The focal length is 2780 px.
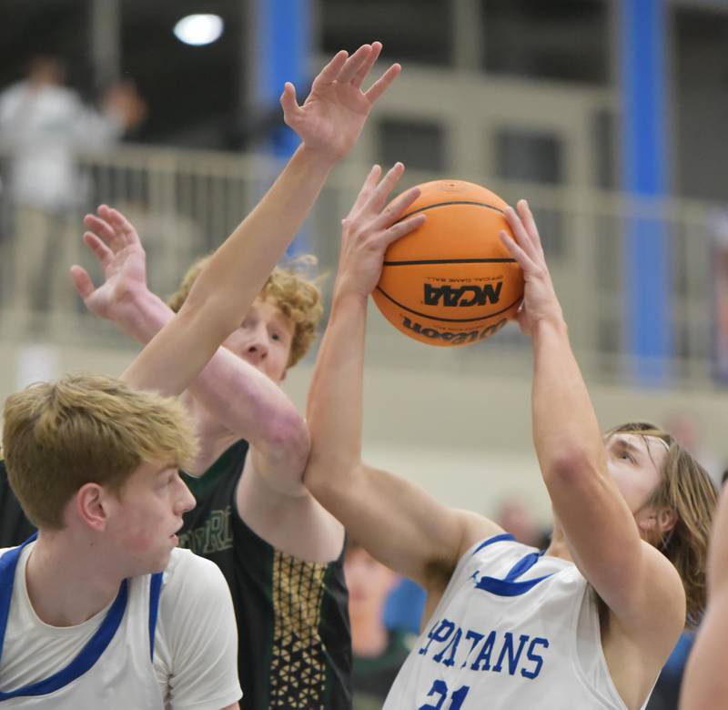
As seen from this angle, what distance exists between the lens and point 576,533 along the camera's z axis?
6.13 meters

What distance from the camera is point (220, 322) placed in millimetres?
6651

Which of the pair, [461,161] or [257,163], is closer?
[257,163]

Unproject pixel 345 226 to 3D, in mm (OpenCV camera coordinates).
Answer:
(-48, -329, 7118)

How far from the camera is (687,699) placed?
415 cm

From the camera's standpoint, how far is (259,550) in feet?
24.2

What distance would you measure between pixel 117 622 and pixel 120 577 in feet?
0.33

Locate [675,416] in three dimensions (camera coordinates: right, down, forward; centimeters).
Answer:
(246, 48, 2198)

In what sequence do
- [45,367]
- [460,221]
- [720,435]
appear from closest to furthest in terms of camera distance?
[460,221]
[45,367]
[720,435]

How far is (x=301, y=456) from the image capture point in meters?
6.99

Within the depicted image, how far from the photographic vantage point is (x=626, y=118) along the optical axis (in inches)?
1093

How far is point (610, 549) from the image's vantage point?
607 centimetres

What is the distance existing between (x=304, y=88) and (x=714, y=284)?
394 cm

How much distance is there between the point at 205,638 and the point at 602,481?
94cm

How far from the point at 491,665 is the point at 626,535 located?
48cm

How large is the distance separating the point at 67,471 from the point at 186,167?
55.5 ft

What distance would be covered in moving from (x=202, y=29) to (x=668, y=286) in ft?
16.6

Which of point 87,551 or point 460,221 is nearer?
point 87,551

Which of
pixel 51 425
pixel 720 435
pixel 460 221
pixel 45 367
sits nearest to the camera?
pixel 51 425

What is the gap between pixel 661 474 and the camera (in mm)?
6840

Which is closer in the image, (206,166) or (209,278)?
(209,278)

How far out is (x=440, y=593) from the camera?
6.99m

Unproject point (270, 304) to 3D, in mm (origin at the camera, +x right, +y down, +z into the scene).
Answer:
(-260, -141, 7767)
